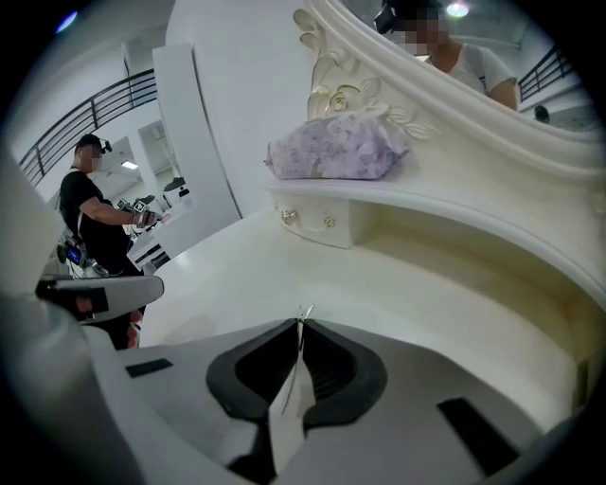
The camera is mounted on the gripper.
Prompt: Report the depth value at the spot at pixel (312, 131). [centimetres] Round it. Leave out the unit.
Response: 12

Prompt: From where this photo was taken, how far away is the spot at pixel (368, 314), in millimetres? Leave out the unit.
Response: 115

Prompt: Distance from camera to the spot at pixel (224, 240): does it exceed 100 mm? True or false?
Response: True.

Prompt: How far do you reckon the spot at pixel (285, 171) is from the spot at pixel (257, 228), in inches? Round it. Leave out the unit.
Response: 6

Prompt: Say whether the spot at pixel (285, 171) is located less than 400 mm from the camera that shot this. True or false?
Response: True.

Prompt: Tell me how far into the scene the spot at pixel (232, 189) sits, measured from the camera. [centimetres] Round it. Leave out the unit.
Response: 87

